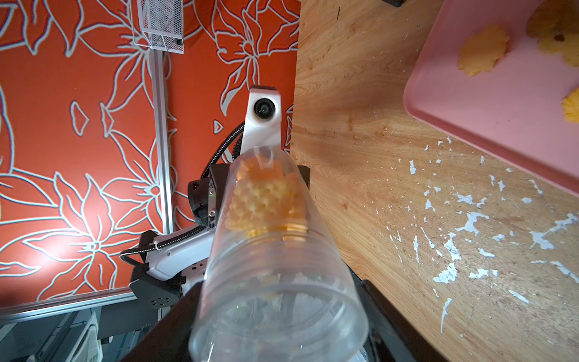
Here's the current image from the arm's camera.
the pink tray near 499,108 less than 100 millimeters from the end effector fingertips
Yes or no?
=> No.
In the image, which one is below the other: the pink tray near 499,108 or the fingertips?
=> In the image, the fingertips are below the pink tray near 499,108.
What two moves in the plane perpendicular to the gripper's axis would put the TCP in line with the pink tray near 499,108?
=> The alignment correction needed for the pink tray near 499,108 in the gripper's frame is 0.223 meters right and 0.053 meters up.
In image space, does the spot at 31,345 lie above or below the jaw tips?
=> The spot at 31,345 appears below the jaw tips in the photo.
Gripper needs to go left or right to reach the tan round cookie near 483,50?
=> Right!
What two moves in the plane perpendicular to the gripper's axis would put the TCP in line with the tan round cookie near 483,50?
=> The gripper should go 0.206 meters right and 0.103 meters up.
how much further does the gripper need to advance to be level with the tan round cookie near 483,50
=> About 0.182 meters, forward only.
